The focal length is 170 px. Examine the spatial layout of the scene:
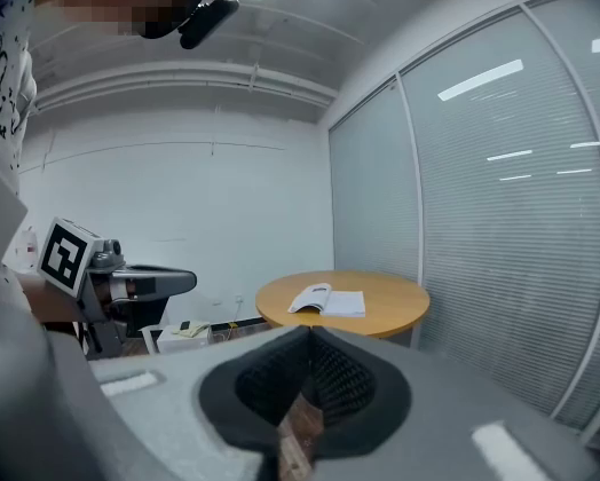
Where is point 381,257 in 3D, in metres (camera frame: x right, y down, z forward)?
(0.709, 0.145, 1.404)

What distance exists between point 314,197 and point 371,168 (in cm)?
93.7

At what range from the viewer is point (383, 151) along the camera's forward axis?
131.0 centimetres

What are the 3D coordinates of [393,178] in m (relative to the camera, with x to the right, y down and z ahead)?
(0.750, -0.509, 1.244)

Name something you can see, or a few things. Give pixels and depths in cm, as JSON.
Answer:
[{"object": "open book", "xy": [331, 301], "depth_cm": 78.9}, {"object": "round wooden table", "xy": [392, 291], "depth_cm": 88.3}]

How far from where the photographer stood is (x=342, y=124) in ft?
5.849

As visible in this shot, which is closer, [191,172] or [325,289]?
[325,289]

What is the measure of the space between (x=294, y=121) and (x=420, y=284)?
2.489m

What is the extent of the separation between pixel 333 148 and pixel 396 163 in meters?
1.023

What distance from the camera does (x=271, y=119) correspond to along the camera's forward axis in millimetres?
2076

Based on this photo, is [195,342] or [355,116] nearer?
[195,342]

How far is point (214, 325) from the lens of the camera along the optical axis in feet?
6.010

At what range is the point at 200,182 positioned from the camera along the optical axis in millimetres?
1786

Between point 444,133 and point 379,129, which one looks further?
point 379,129

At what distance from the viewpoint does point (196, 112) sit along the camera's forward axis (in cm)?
172.0

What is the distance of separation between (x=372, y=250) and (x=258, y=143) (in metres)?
1.857

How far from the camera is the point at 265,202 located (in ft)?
6.705

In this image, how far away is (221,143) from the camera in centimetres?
185.5
